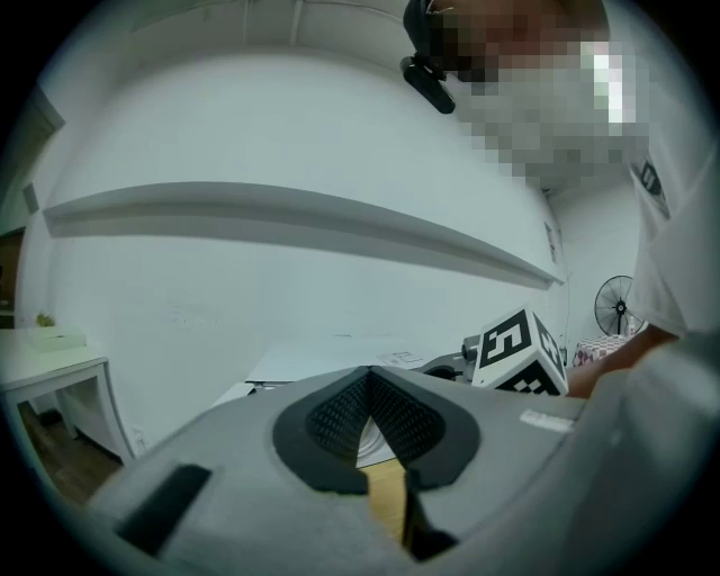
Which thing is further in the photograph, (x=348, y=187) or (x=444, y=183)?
(x=444, y=183)

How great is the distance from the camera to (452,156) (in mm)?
869

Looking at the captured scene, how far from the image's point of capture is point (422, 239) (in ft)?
2.851

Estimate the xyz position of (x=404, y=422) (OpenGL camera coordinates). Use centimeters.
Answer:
(2.1, -6.7, -7.0)

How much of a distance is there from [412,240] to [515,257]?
2.950 feet

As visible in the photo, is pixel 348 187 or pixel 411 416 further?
pixel 348 187

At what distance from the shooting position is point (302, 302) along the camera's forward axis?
2.133 ft

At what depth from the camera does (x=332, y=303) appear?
688 millimetres

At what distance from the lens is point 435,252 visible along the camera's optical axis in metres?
0.896

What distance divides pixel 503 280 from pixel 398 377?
1.534 meters

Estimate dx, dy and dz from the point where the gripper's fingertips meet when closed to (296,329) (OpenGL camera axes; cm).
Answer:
(-26.9, -11.3, -52.4)

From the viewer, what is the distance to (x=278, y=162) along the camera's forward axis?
0.505 meters

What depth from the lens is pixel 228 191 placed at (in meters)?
0.490

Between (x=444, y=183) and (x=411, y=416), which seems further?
(x=444, y=183)

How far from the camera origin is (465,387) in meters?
0.069

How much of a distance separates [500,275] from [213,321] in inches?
70.18

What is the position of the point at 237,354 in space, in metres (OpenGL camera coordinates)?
(-0.485, -0.266, -0.550)

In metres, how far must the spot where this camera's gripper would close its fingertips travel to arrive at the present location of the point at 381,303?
0.655

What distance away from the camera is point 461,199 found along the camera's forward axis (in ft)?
2.693

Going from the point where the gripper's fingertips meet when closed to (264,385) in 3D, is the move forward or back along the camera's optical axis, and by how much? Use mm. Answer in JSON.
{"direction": "forward", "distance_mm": 122}

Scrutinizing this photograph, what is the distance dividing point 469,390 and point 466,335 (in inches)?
42.53

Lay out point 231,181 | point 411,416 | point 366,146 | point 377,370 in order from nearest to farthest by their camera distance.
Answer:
point 411,416 → point 377,370 → point 231,181 → point 366,146

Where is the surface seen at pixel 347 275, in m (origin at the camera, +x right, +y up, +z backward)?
(-0.066, 0.051, -0.718)

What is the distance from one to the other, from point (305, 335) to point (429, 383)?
636 millimetres

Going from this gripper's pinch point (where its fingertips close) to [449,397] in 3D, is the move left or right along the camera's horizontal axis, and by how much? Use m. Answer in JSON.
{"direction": "right", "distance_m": 0.030}

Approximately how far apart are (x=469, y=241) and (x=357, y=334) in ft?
2.628

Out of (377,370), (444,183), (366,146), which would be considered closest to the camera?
(377,370)
